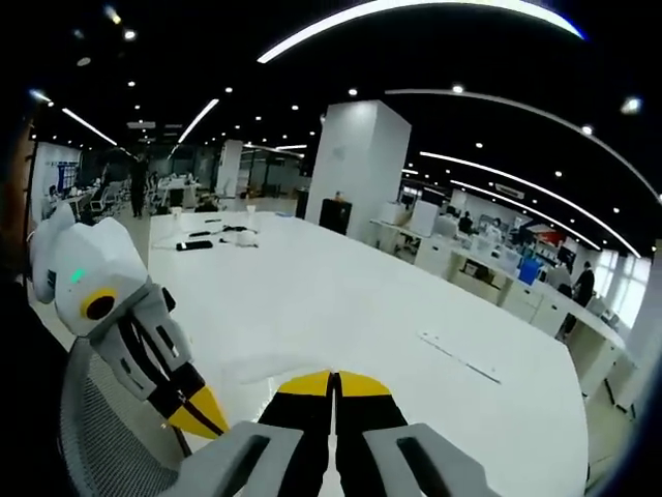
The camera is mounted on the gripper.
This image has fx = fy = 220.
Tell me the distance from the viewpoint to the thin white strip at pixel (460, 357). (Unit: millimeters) 480 mm.
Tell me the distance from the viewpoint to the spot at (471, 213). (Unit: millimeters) 5099 mm.
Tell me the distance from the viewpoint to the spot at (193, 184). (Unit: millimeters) 3953 mm.
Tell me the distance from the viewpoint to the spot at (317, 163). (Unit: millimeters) 2992 mm.
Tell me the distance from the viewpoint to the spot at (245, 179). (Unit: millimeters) 5245 mm.
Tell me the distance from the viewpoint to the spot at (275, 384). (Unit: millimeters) 332 mm.
